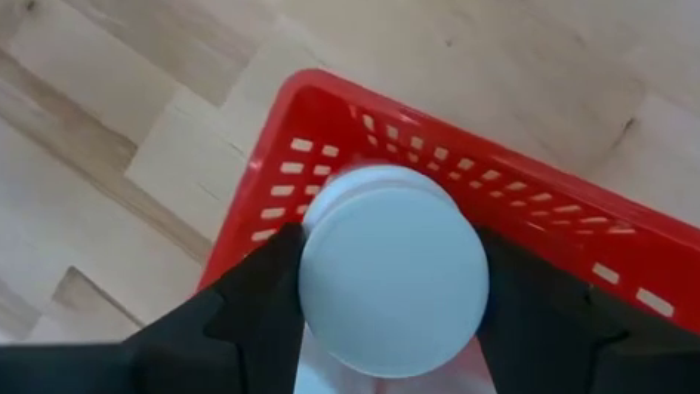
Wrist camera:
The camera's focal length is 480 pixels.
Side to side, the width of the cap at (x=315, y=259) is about 34 mm.
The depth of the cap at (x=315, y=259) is 87 mm.
